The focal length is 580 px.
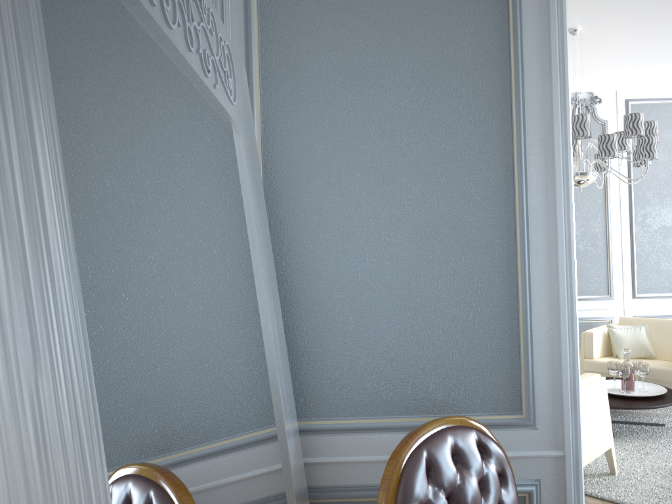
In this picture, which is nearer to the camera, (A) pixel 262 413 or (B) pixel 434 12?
(A) pixel 262 413

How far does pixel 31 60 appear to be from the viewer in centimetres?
39

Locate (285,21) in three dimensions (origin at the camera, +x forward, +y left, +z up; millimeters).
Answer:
(1724, 151, 653)

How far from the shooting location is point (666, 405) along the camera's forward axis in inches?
145

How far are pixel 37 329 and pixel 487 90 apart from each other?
62.8 inches

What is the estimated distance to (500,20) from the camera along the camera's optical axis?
1.72 m

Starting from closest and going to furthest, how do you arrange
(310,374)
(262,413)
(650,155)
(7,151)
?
(7,151) < (262,413) < (310,374) < (650,155)

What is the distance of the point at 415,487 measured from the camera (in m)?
1.36

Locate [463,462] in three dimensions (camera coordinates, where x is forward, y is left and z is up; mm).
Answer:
(1476, -324, -561)

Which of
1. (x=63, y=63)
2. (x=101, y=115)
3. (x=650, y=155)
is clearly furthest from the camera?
(x=650, y=155)

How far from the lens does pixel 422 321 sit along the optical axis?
171cm

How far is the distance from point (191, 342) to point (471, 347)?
1.16 metres

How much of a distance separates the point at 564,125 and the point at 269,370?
1.12m

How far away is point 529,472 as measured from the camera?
1708 mm

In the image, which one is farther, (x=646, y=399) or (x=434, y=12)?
(x=646, y=399)

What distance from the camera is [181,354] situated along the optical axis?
67 cm

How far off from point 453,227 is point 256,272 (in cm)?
64

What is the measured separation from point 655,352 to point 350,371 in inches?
159

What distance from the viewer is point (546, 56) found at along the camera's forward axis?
1.72 meters

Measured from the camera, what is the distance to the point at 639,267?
5.36 m

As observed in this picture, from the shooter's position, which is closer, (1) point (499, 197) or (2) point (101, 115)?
(2) point (101, 115)

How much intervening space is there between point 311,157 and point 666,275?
4.82 m

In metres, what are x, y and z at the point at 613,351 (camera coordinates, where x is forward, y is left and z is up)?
(4.79, -2.28, -0.90)
